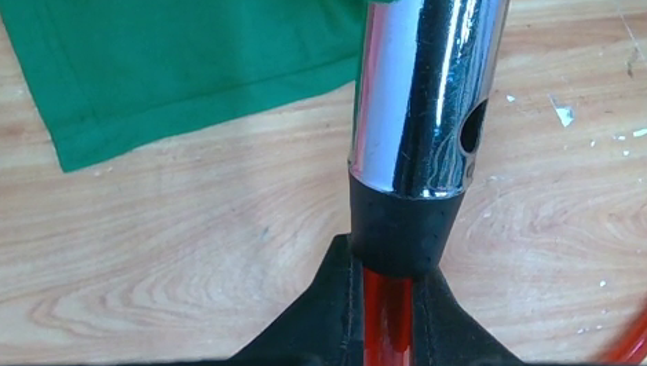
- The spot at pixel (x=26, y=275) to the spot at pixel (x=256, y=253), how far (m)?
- 0.101 meters.
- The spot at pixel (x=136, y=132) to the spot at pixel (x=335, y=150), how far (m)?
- 0.090 meters.
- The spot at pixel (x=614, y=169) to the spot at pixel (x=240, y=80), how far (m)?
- 0.188 meters.
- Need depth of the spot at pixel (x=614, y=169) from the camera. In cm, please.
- 28.2 centimeters.
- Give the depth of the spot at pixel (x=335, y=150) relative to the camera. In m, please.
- 0.283 meters.
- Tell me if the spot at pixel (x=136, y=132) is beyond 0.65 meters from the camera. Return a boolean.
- False
